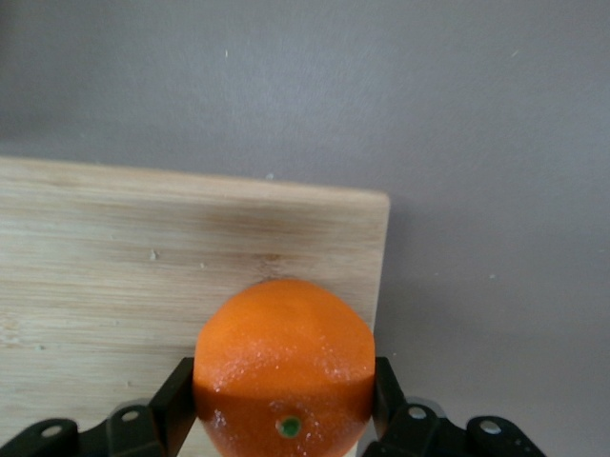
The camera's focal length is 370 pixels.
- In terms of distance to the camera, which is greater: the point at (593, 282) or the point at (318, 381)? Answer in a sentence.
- That's the point at (593, 282).
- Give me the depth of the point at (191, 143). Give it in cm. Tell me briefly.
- 18.0cm.
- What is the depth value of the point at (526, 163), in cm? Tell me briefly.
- Somewhere near 19.6cm.
